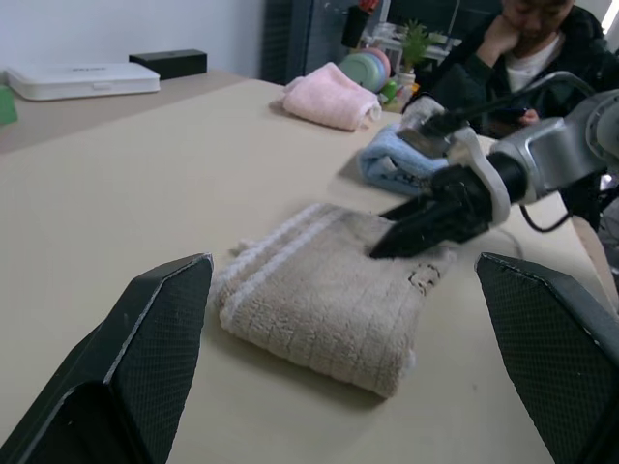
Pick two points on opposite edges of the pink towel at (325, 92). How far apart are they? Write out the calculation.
Real size ≈ 16.0 cm
Endpoints: (292, 82), (381, 111)
Apparent size = √((381 - 292)² + (111 - 82)²) = 94 px
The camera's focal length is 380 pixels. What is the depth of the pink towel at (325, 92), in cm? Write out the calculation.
Distance from the camera = focal length · real size / apparent size = 380 · 16.0 / 94 = 64.7 cm
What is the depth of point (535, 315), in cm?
7.6
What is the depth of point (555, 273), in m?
0.077
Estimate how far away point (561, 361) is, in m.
0.068
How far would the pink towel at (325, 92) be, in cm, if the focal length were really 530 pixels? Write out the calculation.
Distance from the camera = focal length · real size / apparent size = 530 · 16.0 / 94 = 90.2 cm
